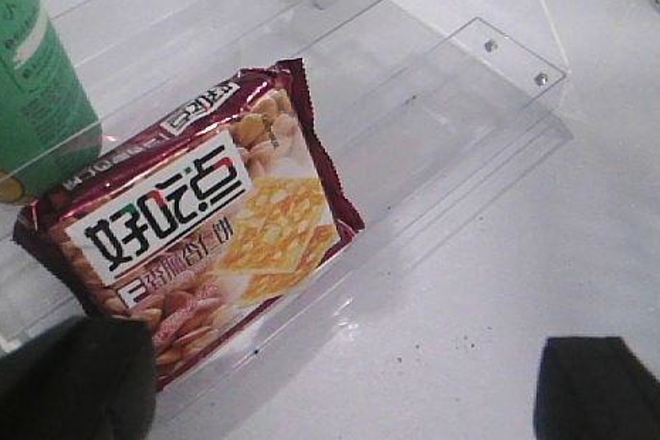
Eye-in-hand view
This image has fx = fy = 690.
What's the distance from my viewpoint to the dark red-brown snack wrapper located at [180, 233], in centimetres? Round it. That's 32 cm.
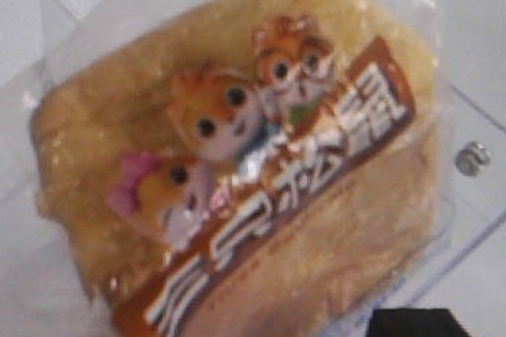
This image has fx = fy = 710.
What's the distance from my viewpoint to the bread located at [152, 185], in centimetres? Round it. That's 11 cm.
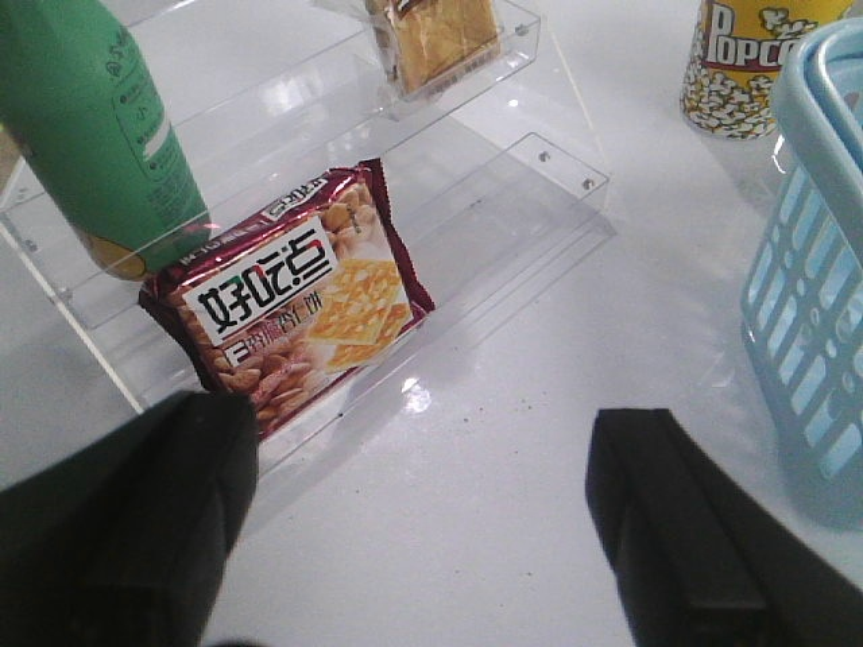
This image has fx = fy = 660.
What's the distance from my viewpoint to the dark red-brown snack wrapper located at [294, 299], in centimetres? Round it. That's 36 cm.
